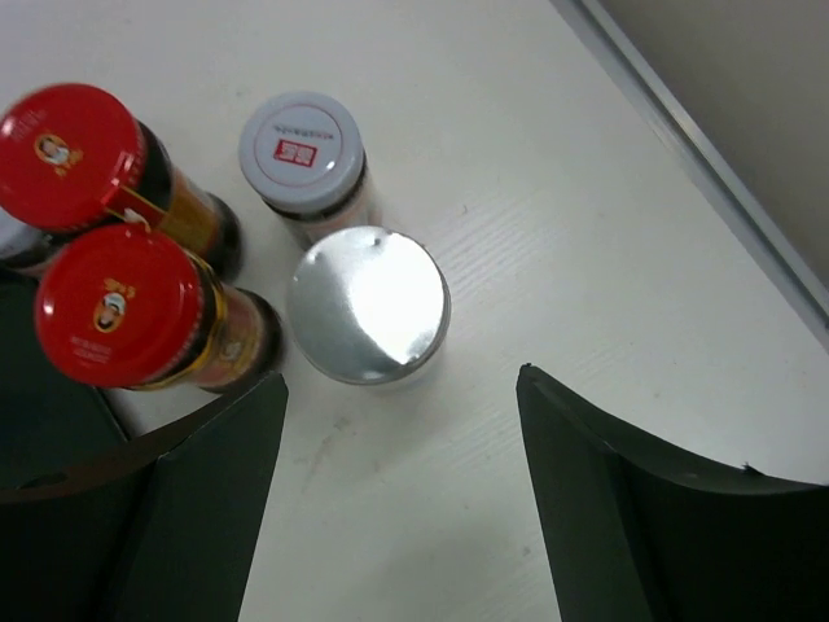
Prompt: Guess how far the metal rail is from the lens. Measure in centimeters. Return JSON.
Response: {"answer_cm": 35.2}

Prompt: How wide is the plain silver lid at pixel 369,305, so I know how far to open the claw (centimeters)? Return JSON.
Response: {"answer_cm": 6.0}

Prompt: Edge to edge, how wide is the logo lid at pixel 301,140 (centimeters)? Return JSON.
Response: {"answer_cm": 5.9}

